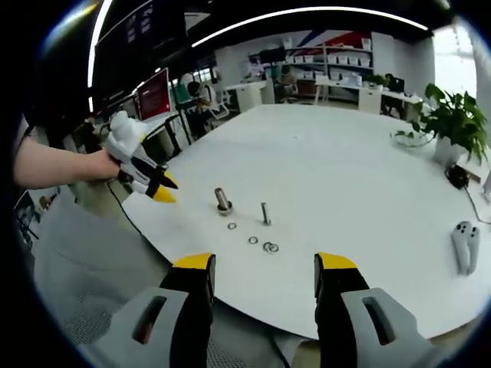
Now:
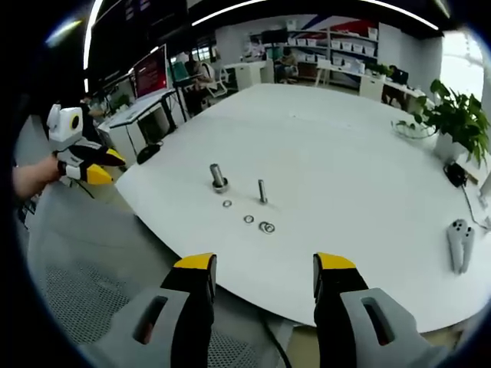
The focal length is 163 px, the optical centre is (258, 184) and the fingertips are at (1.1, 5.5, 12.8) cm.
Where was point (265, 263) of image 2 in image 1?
[270, 281]
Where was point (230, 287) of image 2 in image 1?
[234, 305]
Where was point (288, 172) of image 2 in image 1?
[290, 193]
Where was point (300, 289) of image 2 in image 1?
[304, 305]
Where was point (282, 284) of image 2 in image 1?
[286, 301]
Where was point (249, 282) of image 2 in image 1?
[255, 300]
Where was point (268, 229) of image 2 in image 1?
[272, 249]
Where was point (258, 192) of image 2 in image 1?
[261, 214]
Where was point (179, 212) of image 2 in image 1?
[185, 234]
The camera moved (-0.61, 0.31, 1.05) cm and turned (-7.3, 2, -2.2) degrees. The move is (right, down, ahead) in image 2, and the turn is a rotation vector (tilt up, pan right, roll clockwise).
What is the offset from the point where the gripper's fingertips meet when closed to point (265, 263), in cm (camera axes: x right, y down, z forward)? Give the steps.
In image 1: (270, 281)
Lens distortion: too large to triangulate
Depth by eye ≈ 23.5 cm
Right of the camera ≈ 1.2 cm
Down from the camera ≈ 12.5 cm
From the fingertips = (right, down, depth) − fingertips = (1.2, 12.5, 23.5) − (1.1, 5.5, 12.8) = (0.1, 7.0, 10.7) cm
Between the fingers? no
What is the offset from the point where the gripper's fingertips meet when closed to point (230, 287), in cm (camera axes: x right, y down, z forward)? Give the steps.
In image 1: (234, 305)
Lens distortion: too large to triangulate
Depth by eye ≈ 21.1 cm
Right of the camera ≈ -4.3 cm
Down from the camera ≈ 16.0 cm
From the fingertips = (right, down, depth) − fingertips = (-4.3, 16.0, 21.1) − (1.1, 5.5, 12.8) = (-5.4, 10.5, 8.3) cm
Between the fingers? no
